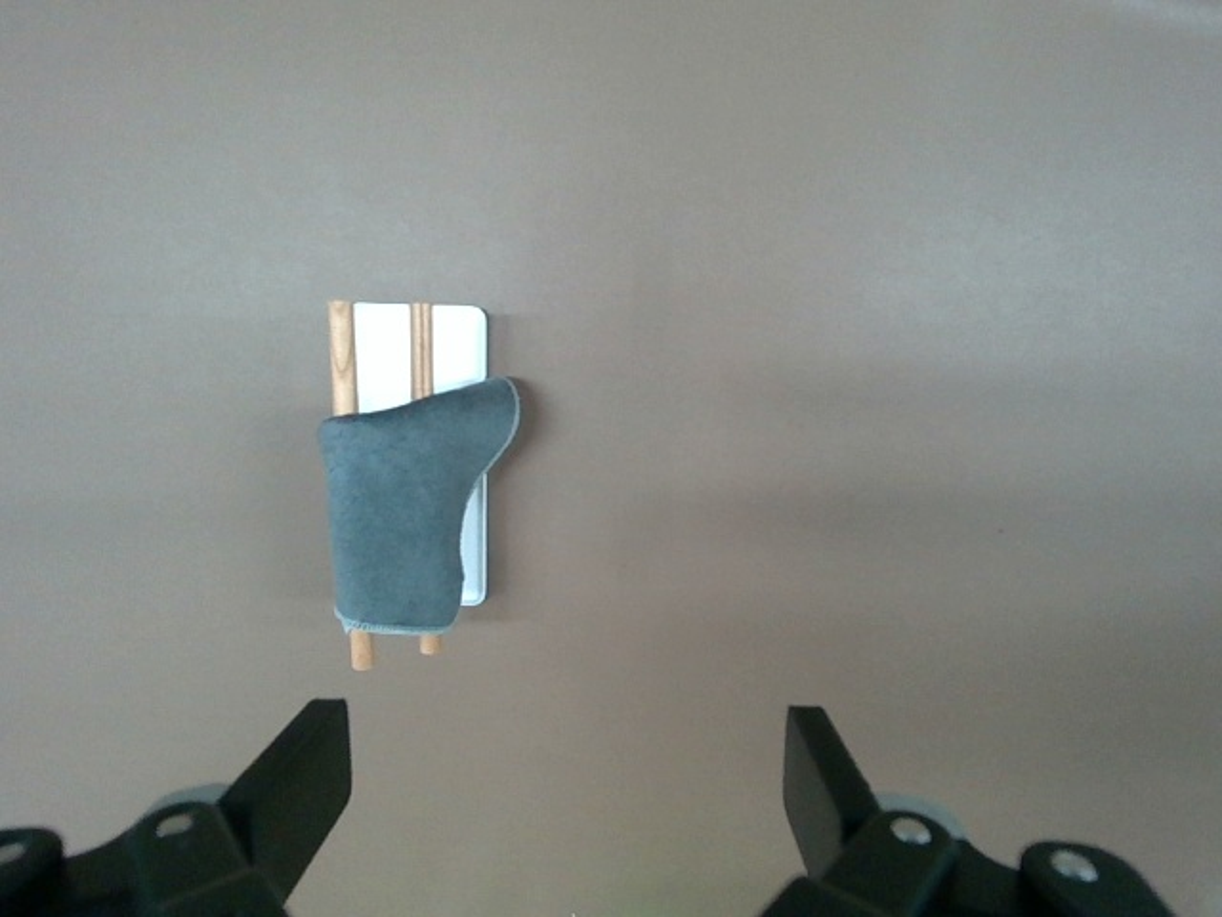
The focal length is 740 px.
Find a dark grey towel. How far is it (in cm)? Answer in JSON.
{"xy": [405, 467], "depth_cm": 46.9}
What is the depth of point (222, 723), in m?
0.627
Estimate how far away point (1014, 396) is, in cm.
58.8
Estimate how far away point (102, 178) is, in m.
0.546
